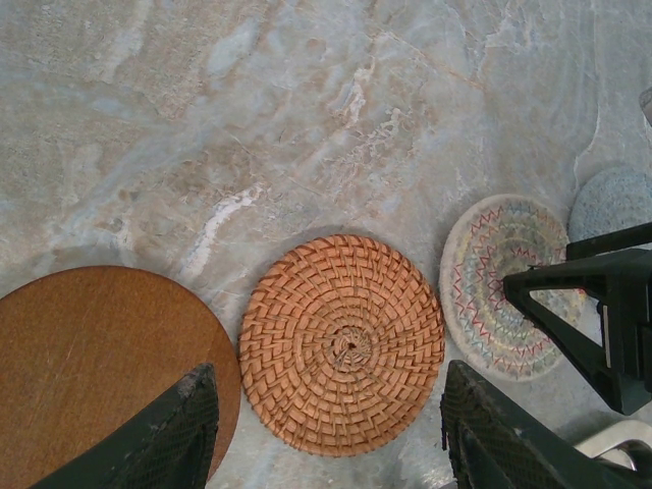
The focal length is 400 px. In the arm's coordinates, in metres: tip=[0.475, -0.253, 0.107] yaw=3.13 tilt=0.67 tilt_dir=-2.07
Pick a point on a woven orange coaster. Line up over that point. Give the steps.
Woven orange coaster: at (343, 342)
Spot straight below the gripper: (259, 339)
Error right in the picture ≈ 0.042 m
Error up in the picture ≈ -0.005 m
Picture right, in the arm's axes = (cos(yaw), sin(yaw)) = (cos(3.13), sin(3.13)) = (-1.000, 0.012)
Picture up, in the arm's axes = (-sin(yaw), cos(yaw)) = (-0.012, -1.000)
Move = error right × picture right + error up × picture up = 0.042 × (-1.000, 0.012) + (-0.005) × (-0.012, -1.000) = (-0.042, 0.006) m
New position = tip + move = (0.475, -0.253) + (-0.042, 0.006) = (0.433, -0.247) m
Length of the move = √((-0.042)² + 0.006²) = 0.042 m
Lined up before moving (within 0.02 m)? 0.042 ≥ 0.02, so no
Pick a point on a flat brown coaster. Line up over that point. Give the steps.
Flat brown coaster: at (91, 367)
Spot straight below the gripper: (259, 339)
Error right in the picture ≈ -0.068 m
Error up in the picture ≈ -0.008 m
Picture right, in the arm's axes = (cos(yaw), sin(yaw)) = (cos(3.13), sin(3.13)) = (-1.000, 0.012)
Picture up, in the arm's axes = (-sin(yaw), cos(yaw)) = (-0.012, -1.000)
Move = error right × picture right + error up × picture up = -0.068 × (-1.000, 0.012) + (-0.008) × (-0.012, -1.000) = (0.068, 0.007) m
New position = tip + move = (0.475, -0.253) + (0.068, 0.007) = (0.543, -0.246) m
Length of the move = √(0.068² + 0.007²) = 0.068 m
Lined up before moving (within 0.02 m)? 0.068 ≥ 0.02, so no
